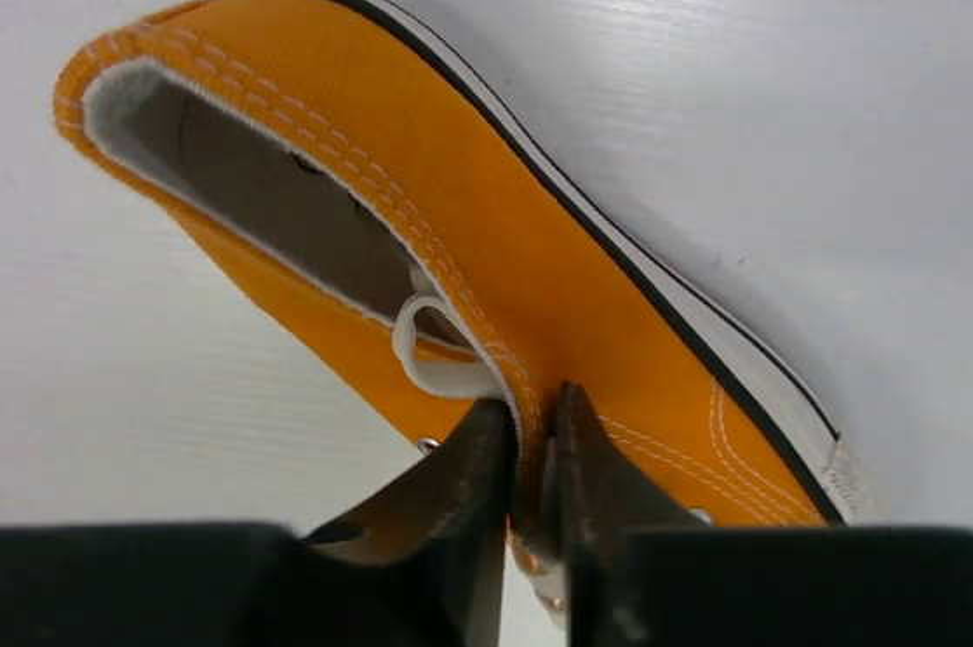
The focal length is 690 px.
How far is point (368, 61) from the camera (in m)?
0.121
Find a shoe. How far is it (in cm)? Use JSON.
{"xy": [319, 140], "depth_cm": 10.8}
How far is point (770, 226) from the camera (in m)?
0.180
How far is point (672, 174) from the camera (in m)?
0.171
